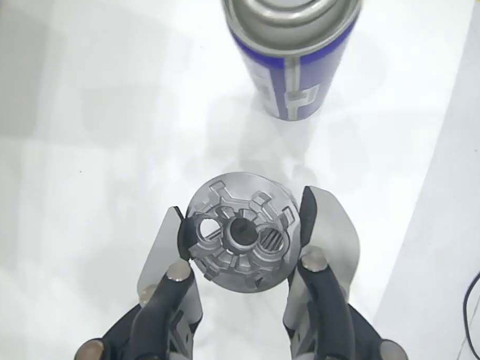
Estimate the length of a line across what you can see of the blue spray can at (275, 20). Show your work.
True size ≈ 3.8 cm
Endpoints: (226, 20), (355, 20)
Size in the image = 355 − 226 = 129 px
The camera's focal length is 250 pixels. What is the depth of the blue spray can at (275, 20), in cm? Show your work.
Distance = focal length × true size / size in the image = 250 × 3.8 / 129 = 7.4 cm
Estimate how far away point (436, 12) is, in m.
0.143
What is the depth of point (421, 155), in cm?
15.8
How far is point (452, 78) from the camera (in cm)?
14.9
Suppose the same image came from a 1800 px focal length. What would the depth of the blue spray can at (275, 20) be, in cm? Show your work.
Distance = focal length × true size / size in the image = 1800 × 3.8 / 129 = 53.0 cm
